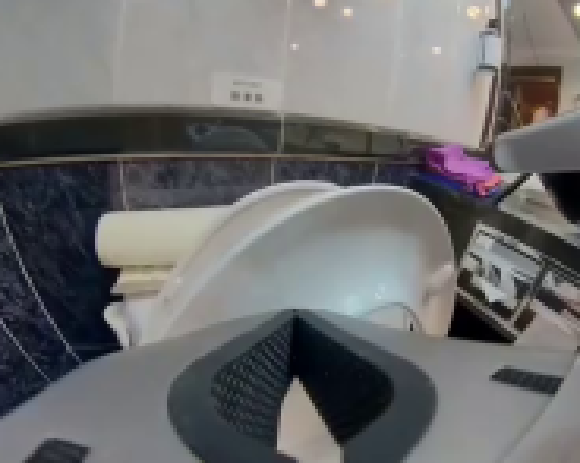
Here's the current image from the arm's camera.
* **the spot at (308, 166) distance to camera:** 377 millimetres
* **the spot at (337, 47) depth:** 285 millimetres
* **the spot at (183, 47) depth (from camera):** 215 millimetres
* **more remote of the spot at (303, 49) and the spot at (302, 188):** The spot at (303, 49)
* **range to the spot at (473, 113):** 494 millimetres
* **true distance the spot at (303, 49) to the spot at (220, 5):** 141 millimetres
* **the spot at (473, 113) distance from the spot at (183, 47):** 755 millimetres
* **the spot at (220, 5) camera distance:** 200 millimetres
